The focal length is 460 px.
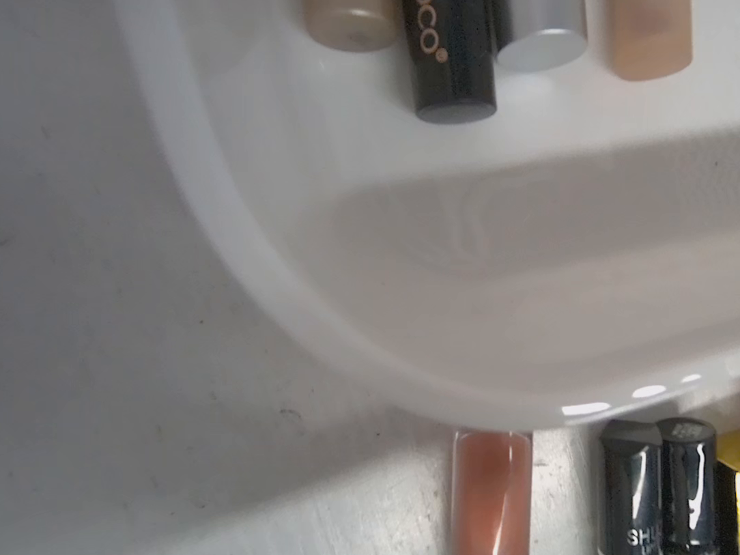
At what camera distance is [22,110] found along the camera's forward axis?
13.1cm

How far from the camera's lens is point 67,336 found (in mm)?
134

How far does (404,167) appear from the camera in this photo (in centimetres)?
12.9

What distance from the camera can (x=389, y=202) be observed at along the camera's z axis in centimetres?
12.9

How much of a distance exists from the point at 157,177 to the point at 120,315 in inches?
1.28

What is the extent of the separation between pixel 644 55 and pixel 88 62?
0.446 feet

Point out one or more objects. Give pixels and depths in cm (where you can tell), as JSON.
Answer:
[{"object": "counter", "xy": [31, 443], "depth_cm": 13.6}, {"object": "storage box", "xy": [527, 374]}, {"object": "peach lipstick", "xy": [491, 515], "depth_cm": 11.8}]

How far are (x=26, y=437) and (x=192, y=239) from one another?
2.26 inches

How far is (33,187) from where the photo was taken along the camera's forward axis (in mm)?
132

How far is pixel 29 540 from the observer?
0.137 metres

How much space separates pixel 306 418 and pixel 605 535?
0.316 ft

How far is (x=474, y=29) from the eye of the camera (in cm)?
11.1

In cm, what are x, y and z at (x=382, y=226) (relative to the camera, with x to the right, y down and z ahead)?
(0.5, -1.2, 13.0)

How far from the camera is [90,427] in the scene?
13.5 cm

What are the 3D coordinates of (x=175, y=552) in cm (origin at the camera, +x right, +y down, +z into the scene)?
(-4.9, 6.9, 13.7)
